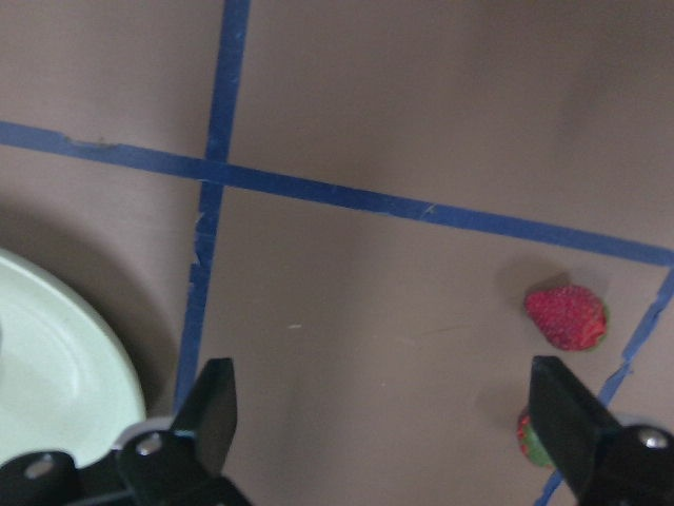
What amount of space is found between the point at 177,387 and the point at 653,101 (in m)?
0.27

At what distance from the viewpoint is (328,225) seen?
230 mm

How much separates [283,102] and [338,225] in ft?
0.20

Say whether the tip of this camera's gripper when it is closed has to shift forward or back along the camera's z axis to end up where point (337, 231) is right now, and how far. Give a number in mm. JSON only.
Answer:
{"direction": "forward", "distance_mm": 73}

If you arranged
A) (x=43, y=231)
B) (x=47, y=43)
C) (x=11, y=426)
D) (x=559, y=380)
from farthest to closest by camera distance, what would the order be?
1. (x=11, y=426)
2. (x=43, y=231)
3. (x=47, y=43)
4. (x=559, y=380)

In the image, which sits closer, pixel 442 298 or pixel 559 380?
pixel 559 380

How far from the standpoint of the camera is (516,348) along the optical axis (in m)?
0.27

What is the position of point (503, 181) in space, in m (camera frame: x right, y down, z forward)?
(0.073, -0.032, 0.227)

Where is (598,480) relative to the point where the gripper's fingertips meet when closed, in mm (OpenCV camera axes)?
(33, 2, -72)

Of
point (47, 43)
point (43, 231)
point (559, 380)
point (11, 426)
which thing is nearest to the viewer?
point (559, 380)

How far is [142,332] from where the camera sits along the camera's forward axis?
24.8 centimetres

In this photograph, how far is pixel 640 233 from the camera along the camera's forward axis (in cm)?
24.3

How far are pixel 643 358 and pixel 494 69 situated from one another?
0.19 metres

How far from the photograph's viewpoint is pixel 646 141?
223 millimetres

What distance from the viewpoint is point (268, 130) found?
0.21 meters

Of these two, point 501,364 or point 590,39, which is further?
point 501,364

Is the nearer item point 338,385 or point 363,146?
point 363,146

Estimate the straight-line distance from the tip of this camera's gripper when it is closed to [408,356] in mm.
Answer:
110

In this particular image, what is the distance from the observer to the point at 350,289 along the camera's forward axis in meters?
0.25

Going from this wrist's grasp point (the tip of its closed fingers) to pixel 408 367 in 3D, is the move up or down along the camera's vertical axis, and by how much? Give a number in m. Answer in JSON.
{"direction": "down", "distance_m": 0.024}

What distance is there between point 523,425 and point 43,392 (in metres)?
0.26

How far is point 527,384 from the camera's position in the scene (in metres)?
0.28

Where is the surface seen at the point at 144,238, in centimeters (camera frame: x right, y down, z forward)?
(-9.2, -0.6, 22.7)

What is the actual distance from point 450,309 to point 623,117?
119 mm

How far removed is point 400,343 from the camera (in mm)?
261

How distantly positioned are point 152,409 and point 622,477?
243 millimetres

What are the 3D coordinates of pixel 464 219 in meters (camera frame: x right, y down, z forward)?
(0.057, -0.015, 0.233)
